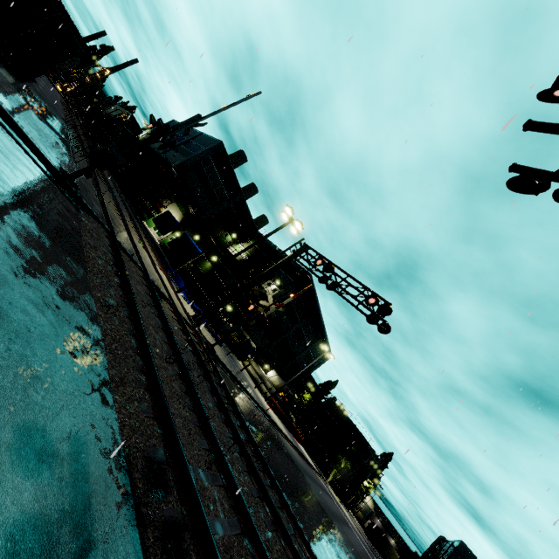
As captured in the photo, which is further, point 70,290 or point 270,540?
point 270,540

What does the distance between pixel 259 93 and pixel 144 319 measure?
9126 millimetres

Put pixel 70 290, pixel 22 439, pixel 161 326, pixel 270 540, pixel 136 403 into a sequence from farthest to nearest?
pixel 161 326
pixel 270 540
pixel 70 290
pixel 136 403
pixel 22 439

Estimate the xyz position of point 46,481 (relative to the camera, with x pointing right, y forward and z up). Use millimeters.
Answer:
(-2012, 2416, -1748)

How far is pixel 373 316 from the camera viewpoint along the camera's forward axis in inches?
575

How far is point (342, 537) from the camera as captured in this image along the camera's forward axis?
21.4 m

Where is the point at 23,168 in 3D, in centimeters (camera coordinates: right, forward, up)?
(-634, 691, 275)

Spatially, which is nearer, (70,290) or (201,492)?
(201,492)

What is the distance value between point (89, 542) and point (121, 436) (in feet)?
4.80

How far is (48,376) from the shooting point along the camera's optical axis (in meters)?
3.22

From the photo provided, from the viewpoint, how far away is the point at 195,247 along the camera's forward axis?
22.9m

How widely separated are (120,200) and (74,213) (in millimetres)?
16025

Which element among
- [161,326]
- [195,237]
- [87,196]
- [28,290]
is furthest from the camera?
[195,237]

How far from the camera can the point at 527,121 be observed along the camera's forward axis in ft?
15.8

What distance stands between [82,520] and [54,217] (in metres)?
6.70

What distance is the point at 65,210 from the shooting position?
312 inches

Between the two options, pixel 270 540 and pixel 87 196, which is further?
pixel 87 196

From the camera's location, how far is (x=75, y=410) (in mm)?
3281

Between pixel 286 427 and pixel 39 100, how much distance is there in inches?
1714

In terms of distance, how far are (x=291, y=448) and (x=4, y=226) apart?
31613mm

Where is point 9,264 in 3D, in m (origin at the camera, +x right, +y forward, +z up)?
(-3.76, 3.88, 0.21)

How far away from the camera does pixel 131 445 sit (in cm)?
383

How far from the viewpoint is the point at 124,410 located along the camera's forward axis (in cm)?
422
